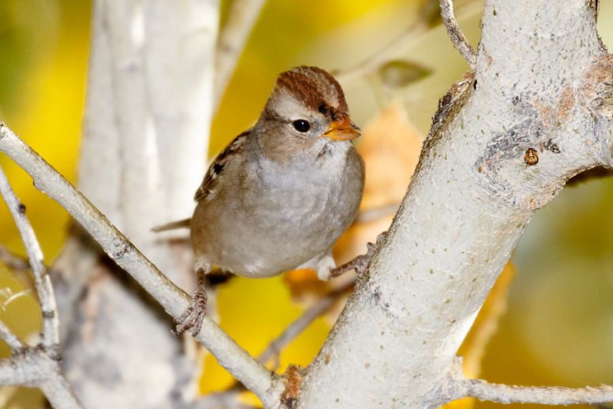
Hey, how wide's the sparrow located at <278, 189>, in cm? Digits only.
6.8

